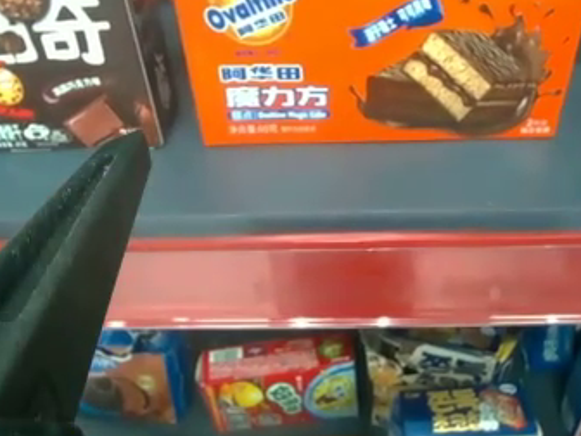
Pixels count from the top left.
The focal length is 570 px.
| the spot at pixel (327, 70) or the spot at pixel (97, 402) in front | The spot at pixel (327, 70). |
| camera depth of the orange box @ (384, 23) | 0.237 m. |
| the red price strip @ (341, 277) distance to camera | 0.236 m. |
